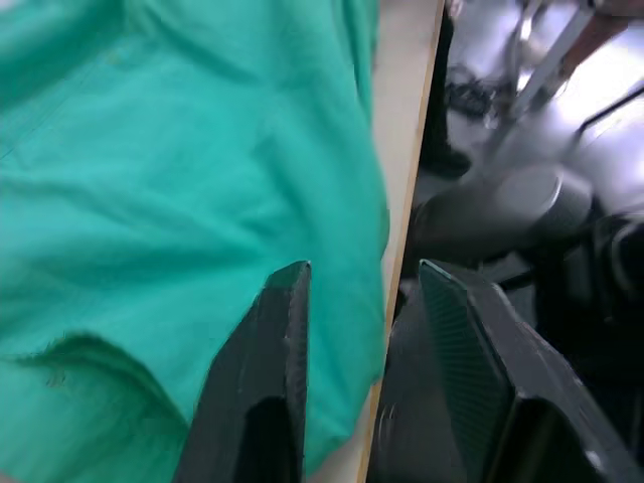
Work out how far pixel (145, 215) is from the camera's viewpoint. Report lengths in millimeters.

137

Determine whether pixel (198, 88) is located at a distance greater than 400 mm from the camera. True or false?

False

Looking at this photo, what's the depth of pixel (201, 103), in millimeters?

190

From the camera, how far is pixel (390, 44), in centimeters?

27.9

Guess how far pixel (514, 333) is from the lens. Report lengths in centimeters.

6.6

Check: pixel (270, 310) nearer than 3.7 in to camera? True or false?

True

